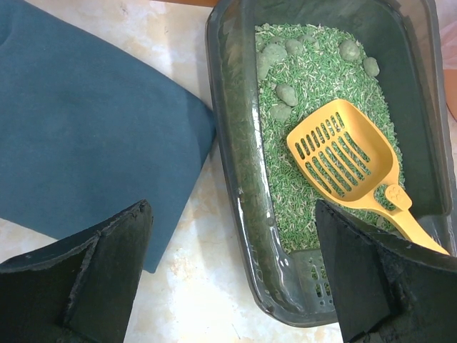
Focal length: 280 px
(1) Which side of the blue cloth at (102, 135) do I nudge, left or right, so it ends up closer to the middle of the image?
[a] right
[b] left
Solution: b
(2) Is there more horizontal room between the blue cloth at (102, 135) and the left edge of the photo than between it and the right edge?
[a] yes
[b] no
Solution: b
